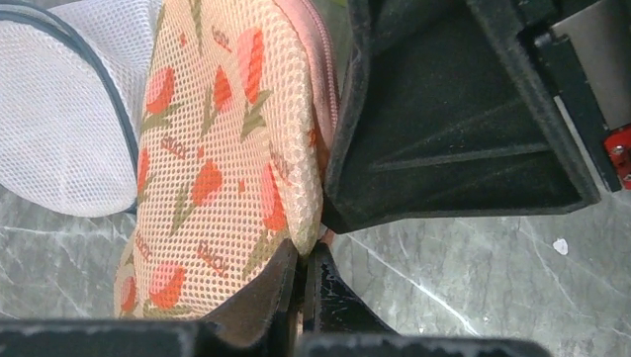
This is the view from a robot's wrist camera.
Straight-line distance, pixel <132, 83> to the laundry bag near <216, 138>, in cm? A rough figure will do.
approximately 12 centimetres
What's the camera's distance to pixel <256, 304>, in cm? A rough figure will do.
approximately 9 centimetres
